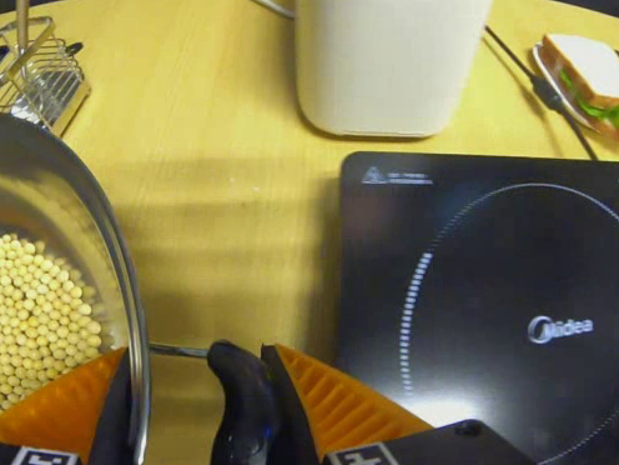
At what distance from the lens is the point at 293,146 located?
1.039 ft

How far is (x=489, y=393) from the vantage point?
19.0 centimetres

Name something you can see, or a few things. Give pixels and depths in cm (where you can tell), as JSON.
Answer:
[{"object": "cooktop", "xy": [507, 305], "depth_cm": 21.1}, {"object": "toaster", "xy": [388, 18], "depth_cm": 20.0}, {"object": "sandwich", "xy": [594, 81]}]

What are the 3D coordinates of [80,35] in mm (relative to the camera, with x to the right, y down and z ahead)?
(-282, -286, 397)

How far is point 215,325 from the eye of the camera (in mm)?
253

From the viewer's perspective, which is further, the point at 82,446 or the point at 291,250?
the point at 291,250

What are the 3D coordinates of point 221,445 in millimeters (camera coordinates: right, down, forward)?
(-18, 65, 92)

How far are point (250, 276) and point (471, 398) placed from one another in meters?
0.169

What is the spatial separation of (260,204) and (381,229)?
103 mm

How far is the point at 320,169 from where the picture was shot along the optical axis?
308 millimetres

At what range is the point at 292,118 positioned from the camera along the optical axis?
331 millimetres

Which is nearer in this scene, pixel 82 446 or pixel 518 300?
pixel 82 446

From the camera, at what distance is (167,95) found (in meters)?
0.343

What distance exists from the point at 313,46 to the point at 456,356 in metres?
0.230

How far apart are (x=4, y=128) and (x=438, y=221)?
23.3 cm

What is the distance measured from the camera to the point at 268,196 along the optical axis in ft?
0.972

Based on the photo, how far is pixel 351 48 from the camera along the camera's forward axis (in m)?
0.228

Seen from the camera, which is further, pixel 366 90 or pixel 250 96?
pixel 250 96
